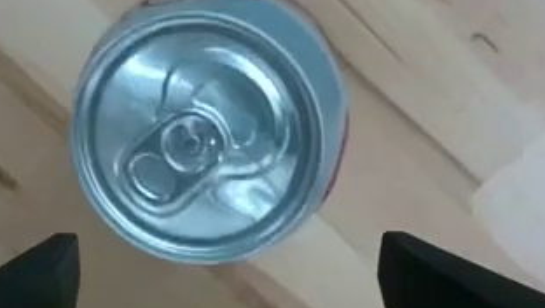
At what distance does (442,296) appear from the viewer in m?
0.09

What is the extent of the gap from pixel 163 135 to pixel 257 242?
3.1 cm

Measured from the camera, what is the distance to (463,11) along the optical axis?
9.01 inches

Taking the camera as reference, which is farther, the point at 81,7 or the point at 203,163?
the point at 81,7

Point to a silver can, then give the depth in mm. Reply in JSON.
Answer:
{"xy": [208, 137], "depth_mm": 121}

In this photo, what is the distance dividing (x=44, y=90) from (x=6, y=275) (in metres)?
0.18

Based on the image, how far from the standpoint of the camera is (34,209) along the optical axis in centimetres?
26.0

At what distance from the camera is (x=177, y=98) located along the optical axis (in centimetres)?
12.0

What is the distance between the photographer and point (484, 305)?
8.0 cm

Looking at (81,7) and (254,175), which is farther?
(81,7)

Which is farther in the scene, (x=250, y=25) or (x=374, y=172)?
(x=374, y=172)

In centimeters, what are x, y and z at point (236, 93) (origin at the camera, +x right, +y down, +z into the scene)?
(-0.8, -1.2, 11.8)

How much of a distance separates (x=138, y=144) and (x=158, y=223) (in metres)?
0.02

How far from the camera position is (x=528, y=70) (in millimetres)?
233

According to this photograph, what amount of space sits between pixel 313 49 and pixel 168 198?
0.04 meters

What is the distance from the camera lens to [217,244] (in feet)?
0.41

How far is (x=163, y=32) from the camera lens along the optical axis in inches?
4.65

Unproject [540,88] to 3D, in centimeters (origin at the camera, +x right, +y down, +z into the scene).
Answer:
(10.1, -2.5, 23.4)
